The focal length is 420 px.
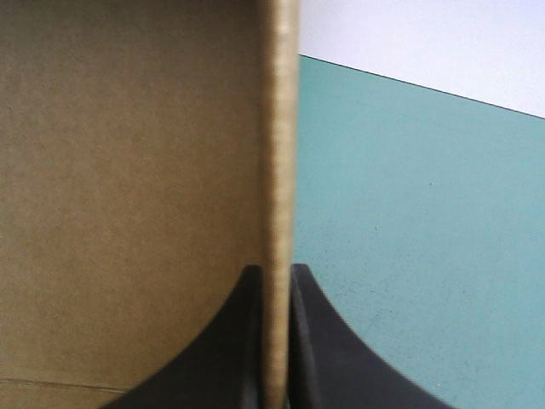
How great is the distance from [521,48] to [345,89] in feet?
0.706

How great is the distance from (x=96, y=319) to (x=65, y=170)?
6.9 cm

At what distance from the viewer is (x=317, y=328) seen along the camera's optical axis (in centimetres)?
8.5

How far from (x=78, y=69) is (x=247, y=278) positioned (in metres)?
0.123

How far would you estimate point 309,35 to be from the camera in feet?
1.897

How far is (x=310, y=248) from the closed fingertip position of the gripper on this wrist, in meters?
0.340

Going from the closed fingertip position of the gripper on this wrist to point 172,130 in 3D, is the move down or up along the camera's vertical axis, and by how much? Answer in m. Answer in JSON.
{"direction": "up", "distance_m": 0.055}

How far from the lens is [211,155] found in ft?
0.584

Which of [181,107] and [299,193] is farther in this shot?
[299,193]

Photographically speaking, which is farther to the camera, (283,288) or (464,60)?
(464,60)

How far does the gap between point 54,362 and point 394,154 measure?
0.422m

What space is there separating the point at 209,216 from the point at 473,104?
483 millimetres

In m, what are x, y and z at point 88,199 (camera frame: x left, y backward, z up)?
(0.080, -0.187, -0.007)

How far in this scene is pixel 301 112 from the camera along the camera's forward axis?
1.787 feet

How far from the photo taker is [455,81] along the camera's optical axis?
1.823 ft

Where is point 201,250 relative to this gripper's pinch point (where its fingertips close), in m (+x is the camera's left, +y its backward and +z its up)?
(0.032, -0.062, 0.003)

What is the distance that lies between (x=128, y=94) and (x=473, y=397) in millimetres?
400

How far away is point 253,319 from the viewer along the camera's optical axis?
88 millimetres

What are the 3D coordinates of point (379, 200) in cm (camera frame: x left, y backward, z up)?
(-12.4, -48.5, -1.8)

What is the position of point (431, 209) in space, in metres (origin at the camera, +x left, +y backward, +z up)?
(-0.181, -0.479, -0.028)

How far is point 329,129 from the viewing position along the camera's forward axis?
533mm

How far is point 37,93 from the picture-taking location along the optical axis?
180mm

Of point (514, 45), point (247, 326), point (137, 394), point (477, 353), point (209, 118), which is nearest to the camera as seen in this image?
point (137, 394)

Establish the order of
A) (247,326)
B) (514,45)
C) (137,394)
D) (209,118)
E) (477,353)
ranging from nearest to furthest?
(137,394), (247,326), (209,118), (477,353), (514,45)

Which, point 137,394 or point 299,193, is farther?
point 299,193

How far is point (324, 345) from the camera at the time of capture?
7.9cm

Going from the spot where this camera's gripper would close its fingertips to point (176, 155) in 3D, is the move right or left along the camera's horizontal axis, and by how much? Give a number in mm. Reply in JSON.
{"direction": "left", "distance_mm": 42}
